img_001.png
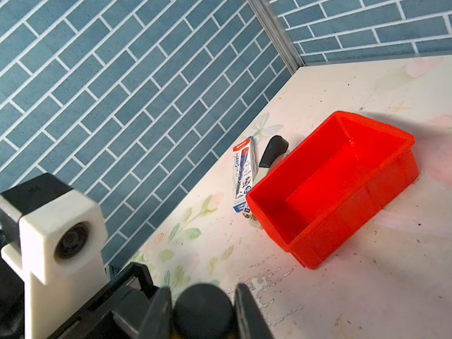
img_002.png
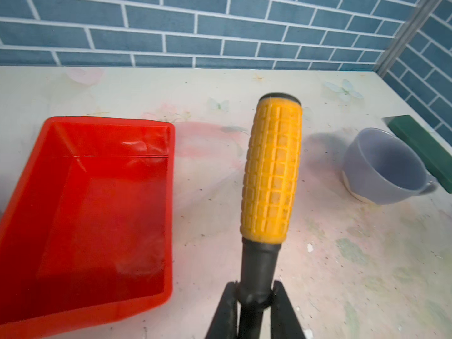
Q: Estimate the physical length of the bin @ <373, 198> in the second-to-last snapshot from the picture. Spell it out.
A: Twenty centimetres.
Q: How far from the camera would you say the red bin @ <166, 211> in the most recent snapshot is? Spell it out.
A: Twenty-two centimetres.
